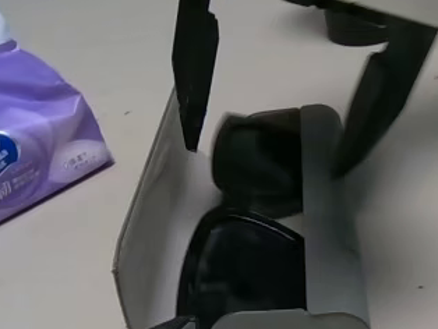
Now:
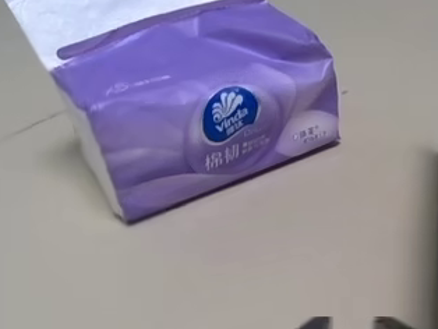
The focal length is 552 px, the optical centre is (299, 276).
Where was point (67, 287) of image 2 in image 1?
out of view
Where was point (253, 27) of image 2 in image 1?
[4, 75]
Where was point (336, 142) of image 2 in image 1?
[111, 163]
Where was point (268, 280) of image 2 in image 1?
[36, 296]
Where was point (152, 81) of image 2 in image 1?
out of view
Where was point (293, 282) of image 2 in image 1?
[57, 294]
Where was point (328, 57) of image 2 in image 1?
[77, 93]
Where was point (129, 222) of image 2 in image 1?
out of view
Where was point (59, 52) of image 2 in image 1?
out of view
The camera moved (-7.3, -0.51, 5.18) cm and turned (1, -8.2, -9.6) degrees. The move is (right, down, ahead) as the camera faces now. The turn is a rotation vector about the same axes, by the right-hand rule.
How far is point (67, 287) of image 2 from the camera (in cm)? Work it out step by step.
Same point in image 1: out of view, so can't triangulate
Depth ≈ 22.8 cm
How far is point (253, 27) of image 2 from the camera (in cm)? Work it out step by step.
Same point in image 1: (4, 75)
Lens distortion: small
Without the rotation = (4, 75) rotated by (-1, 8.2, 9.6) degrees = (134, 60)
Parallax in x = 134 - 253 = -119 px
Pixels from centre = 134 - 299 = -165 px
Depth = (focal length × move right - pixels from centre × move ahead) / parallax = (552 × (-7.3) - (-165) × 5.18) / (-119) = (-4029.6 - (-854.7)) / (-119) = -3174.9 / (-119) = 26.7 cm
